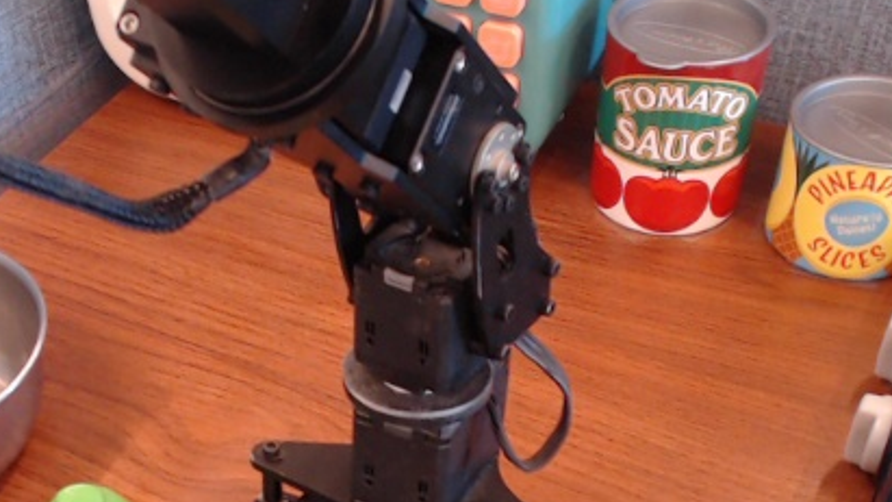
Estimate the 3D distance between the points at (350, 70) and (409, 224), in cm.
11.3
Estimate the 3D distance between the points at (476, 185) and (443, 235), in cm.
4.1
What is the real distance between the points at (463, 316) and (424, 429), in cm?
3.1
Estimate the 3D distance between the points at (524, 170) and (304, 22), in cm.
9.6
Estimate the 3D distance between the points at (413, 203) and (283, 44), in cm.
7.2
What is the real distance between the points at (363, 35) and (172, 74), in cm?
3.8
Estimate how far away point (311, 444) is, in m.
0.394
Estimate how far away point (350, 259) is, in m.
0.334
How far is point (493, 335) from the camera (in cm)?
32.4
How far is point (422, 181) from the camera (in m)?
0.274
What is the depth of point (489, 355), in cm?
33.2
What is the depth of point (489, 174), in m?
0.292
